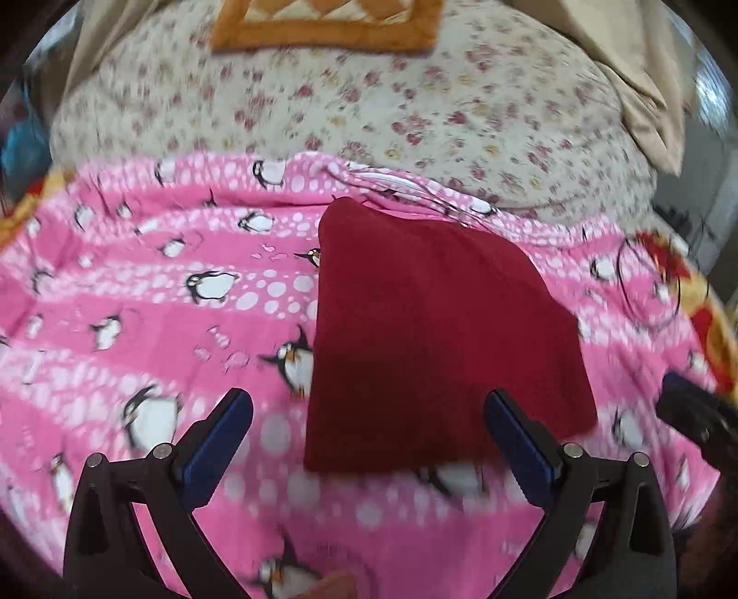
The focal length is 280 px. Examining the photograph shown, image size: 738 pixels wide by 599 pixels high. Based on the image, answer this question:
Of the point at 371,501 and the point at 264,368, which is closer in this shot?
the point at 371,501

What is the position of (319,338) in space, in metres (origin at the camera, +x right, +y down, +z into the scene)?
(-0.030, 0.017, 0.169)

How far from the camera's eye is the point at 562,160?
0.409m

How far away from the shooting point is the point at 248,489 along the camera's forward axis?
122 millimetres

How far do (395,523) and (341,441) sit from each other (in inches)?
2.18

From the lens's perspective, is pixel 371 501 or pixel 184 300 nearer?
pixel 371 501

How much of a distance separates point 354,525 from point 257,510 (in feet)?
0.172

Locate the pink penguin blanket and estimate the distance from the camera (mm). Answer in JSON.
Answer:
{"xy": [139, 295], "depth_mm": 210}

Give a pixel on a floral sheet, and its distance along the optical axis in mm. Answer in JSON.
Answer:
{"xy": [414, 106], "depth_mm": 380}

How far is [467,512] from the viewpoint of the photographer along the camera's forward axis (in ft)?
0.403

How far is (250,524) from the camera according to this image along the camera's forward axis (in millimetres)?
108

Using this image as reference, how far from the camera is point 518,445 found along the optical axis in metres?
0.079

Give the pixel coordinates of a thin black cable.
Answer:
(620,277)

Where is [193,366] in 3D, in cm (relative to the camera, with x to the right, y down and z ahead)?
(-12.2, 3.9, 16.6)

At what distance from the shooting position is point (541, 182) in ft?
1.334

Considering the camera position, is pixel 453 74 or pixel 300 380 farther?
pixel 453 74

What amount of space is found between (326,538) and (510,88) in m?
0.641

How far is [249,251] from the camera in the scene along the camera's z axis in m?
0.290

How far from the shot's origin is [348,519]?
0.392ft

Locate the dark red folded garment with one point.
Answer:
(437, 340)

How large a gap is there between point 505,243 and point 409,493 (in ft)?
0.831
